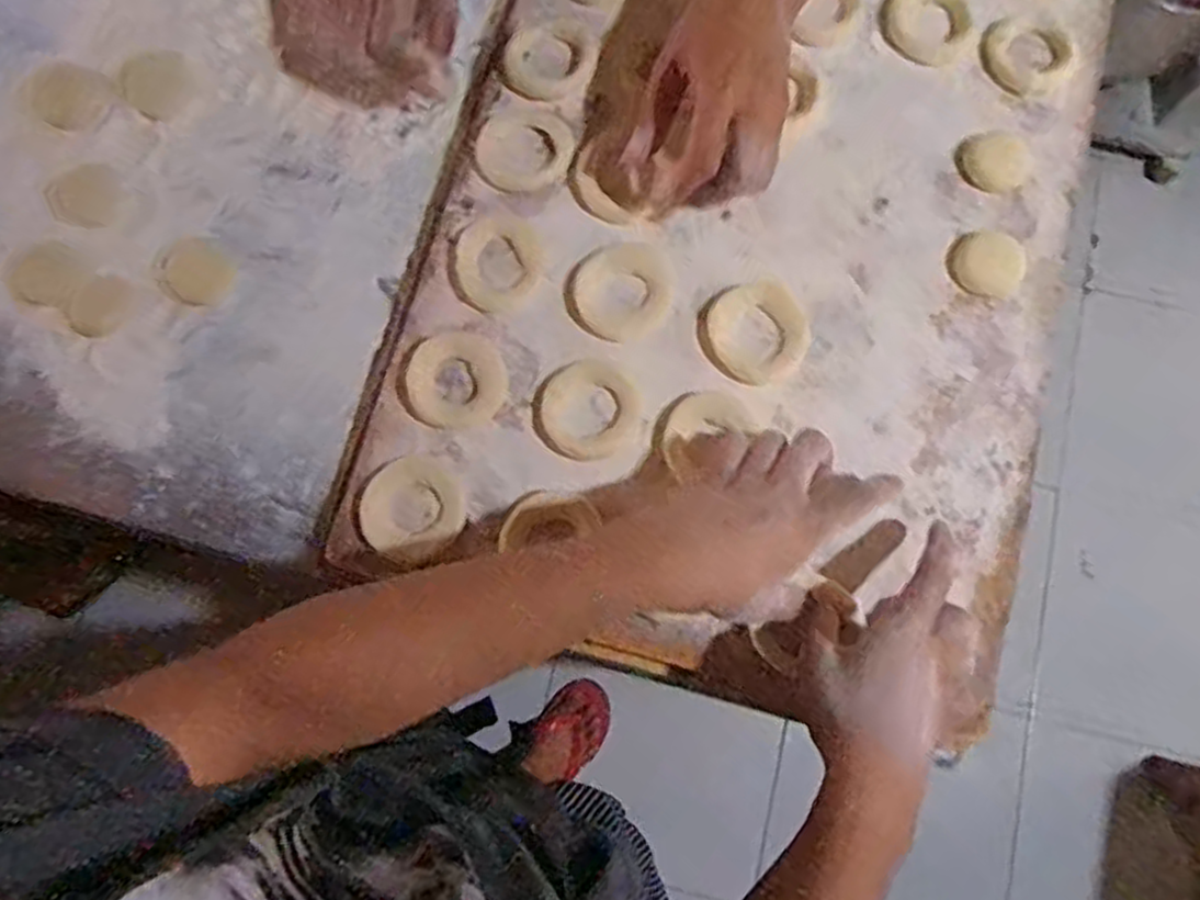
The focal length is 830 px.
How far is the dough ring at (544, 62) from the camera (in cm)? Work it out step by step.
Opposite edges: (500, 60), (595, 60)
True size ≈ 6.8 cm
Size in pixels = 595 - 500 = 95 px
Depth = focal length × true size / size in pixels = 830 × 6.8 / 95 = 59.4 cm
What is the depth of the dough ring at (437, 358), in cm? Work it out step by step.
Opposite edges: (398, 380), (508, 380)
True size ≈ 7.1 cm
Size in pixels = 508 - 398 = 110 px
Depth = focal length × true size / size in pixels = 830 × 7.1 / 110 = 53.6 cm
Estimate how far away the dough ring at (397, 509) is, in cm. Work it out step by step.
Opposite edges: (356, 509), (466, 509)
True size ≈ 6.9 cm
Size in pixels = 466 - 356 = 110 px
Depth = focal length × true size / size in pixels = 830 × 6.9 / 110 = 52.1 cm
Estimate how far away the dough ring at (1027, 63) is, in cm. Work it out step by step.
Opposite edges: (980, 58), (1077, 58)
True size ≈ 7.0 cm
Size in pixels = 1077 - 980 = 97 px
Depth = focal length × true size / size in pixels = 830 × 7.0 / 97 = 59.9 cm
